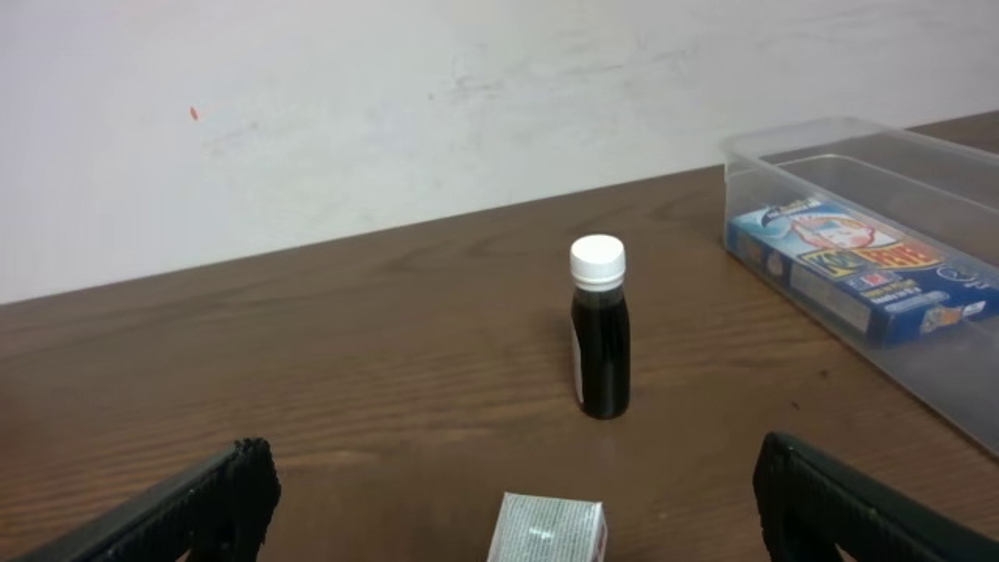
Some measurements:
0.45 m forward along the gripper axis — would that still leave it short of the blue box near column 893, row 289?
nope
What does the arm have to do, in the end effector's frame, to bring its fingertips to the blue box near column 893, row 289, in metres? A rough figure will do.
0.24 m to the right, 0.07 m down, 0.20 m forward
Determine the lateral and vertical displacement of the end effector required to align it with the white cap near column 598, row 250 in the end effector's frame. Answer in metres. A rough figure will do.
0.05 m to the right, 0.03 m down
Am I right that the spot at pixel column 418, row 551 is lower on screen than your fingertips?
yep
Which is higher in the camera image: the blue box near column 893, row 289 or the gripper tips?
the blue box near column 893, row 289
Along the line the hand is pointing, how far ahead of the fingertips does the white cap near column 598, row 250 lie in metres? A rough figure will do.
0.19 m
